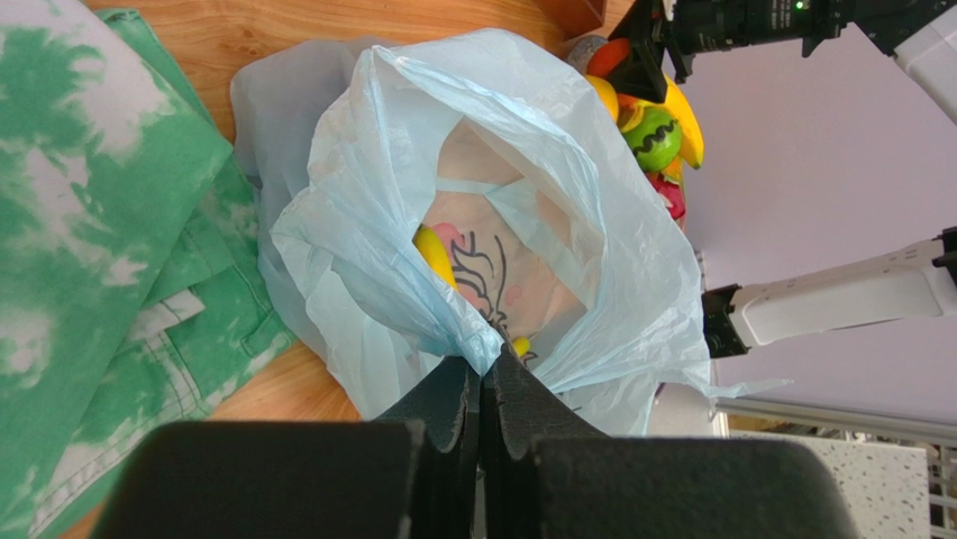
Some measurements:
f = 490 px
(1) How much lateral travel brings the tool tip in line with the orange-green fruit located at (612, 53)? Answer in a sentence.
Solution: Relative to the jaws, the side-to-side position of the orange-green fruit located at (612, 53) is 0.124 meters to the right.
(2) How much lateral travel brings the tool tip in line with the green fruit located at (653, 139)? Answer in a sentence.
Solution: Relative to the jaws, the side-to-side position of the green fruit located at (653, 139) is 0.177 meters to the right.
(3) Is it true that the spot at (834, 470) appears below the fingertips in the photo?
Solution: Yes.
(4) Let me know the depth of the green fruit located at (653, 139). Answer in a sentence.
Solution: Measured from the camera, the green fruit located at (653, 139) is 0.519 meters away.
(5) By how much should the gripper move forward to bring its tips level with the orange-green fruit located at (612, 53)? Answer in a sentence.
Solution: The forward distance from the fingertips along the gripper's pointing direction to the orange-green fruit located at (612, 53) is 0.398 meters.
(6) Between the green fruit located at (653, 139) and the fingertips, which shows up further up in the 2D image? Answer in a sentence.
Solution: The green fruit located at (653, 139) is further up in the 2D image.
